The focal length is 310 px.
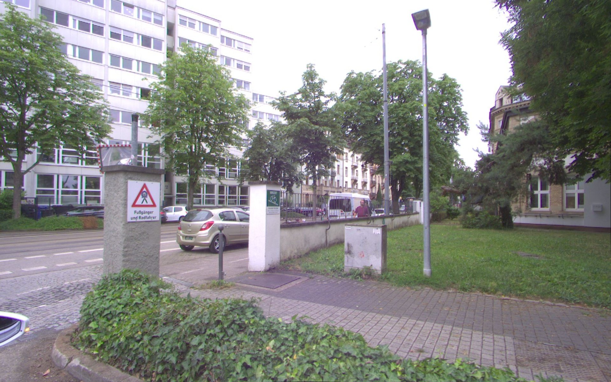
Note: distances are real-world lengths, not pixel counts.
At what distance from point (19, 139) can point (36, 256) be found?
15844mm

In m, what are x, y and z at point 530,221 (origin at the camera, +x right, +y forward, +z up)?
(13.90, 19.31, -1.46)

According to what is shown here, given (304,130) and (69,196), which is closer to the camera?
(304,130)

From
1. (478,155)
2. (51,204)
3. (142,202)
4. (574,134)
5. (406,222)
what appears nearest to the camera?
(142,202)

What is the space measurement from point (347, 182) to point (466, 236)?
66.5 meters

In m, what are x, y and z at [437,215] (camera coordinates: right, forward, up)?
(10.71, 25.53, -1.46)

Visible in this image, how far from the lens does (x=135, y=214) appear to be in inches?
164

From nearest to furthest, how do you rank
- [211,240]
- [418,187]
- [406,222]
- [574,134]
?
[211,240], [574,134], [406,222], [418,187]

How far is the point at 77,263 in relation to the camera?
867cm

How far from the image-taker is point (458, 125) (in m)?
33.4

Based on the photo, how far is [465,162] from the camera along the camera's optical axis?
242 ft

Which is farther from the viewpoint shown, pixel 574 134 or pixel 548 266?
pixel 574 134

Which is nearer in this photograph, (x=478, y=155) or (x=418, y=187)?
(x=478, y=155)

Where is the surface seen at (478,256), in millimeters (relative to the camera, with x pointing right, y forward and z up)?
(4489, 8113, -1489)

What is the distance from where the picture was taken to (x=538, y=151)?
16992mm

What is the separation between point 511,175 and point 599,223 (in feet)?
20.9

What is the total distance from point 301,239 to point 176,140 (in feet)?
91.1

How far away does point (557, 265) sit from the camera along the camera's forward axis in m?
6.69

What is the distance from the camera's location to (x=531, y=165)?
14376 mm

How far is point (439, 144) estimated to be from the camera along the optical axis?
28.2 m

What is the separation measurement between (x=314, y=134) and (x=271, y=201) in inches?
475

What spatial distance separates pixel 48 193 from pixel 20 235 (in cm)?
2309

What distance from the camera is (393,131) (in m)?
28.4
